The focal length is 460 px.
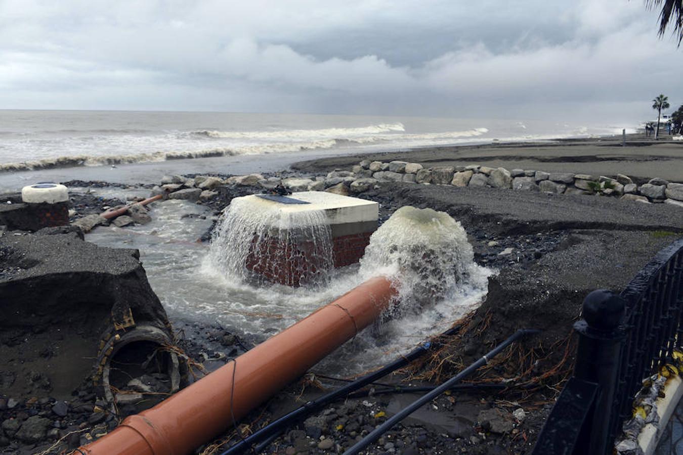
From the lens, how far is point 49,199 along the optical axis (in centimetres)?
1047

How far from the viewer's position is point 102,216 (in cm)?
1314

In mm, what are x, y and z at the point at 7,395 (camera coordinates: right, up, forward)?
(-3140, -1581, 4332)

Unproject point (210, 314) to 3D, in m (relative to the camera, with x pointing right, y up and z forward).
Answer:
(-2.00, -1.34, 7.06)

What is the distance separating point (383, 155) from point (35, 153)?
25.1 metres

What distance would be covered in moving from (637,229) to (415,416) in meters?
6.58

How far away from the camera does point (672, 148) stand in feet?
83.5

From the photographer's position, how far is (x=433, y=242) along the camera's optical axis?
7445mm

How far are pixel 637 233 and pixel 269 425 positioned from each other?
6.32m

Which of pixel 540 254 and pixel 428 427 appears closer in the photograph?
pixel 428 427

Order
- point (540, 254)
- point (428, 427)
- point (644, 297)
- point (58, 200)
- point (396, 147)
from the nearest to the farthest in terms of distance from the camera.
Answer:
point (644, 297) → point (428, 427) → point (540, 254) → point (58, 200) → point (396, 147)

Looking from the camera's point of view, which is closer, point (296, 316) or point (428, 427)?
point (428, 427)

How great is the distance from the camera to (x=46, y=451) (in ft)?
12.6

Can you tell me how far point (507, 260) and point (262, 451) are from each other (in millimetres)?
5946

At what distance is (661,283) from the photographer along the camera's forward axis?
9.27ft

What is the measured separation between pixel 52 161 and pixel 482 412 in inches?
1246

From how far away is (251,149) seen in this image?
4069 cm

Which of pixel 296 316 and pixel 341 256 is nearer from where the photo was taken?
pixel 296 316

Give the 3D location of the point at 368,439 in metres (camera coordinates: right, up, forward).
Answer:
(0.14, -1.06, 2.31)

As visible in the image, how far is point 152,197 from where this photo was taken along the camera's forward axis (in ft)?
53.7

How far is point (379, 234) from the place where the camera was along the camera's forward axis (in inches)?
308

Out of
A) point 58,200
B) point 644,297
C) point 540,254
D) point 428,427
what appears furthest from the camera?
point 58,200

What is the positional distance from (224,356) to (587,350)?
4.81 metres
